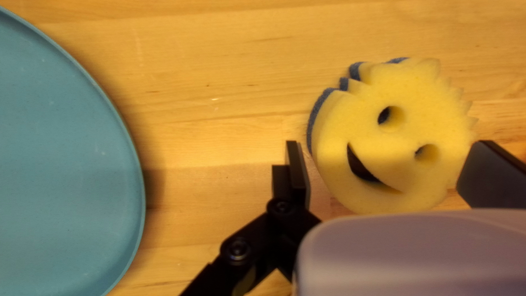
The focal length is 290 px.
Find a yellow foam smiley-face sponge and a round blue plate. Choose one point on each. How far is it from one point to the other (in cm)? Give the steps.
Yellow foam smiley-face sponge: at (407, 87), depth ≈ 17.0 cm
Round blue plate: at (65, 158), depth ≈ 21.4 cm
Difference across the image ≈ 23.4 cm
Depth difference = 21.4 − 17.0 = 4.4 cm
Distance = √(difference across the image² + depth difference²) = √(23.4² + 4.4²) = 23.8 cm
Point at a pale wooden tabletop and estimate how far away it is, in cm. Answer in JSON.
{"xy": [213, 60], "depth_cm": 19.9}
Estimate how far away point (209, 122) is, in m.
0.212
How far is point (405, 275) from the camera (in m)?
0.063
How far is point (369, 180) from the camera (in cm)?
20.0
